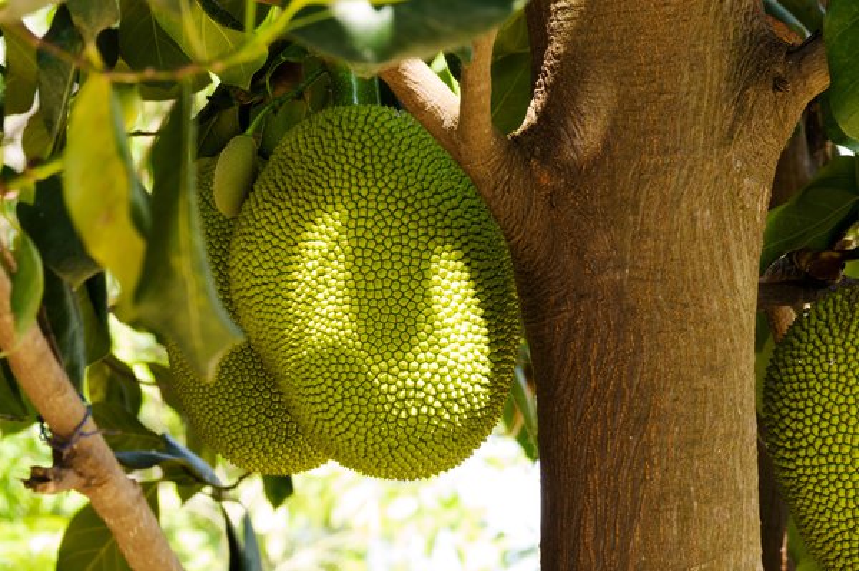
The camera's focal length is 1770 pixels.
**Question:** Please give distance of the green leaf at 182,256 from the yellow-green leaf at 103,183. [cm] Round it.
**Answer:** About 9 centimeters, straight-line.

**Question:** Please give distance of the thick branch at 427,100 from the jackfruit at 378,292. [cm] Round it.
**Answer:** About 21 centimeters, straight-line.

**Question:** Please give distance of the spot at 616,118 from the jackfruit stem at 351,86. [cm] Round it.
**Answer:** About 38 centimeters, straight-line.

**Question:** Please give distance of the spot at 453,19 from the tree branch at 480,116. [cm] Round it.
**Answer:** About 41 centimeters, straight-line.

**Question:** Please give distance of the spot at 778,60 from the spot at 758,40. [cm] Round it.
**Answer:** About 3 centimeters, straight-line.

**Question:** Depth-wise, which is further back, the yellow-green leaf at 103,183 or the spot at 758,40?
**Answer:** The spot at 758,40, by depth.

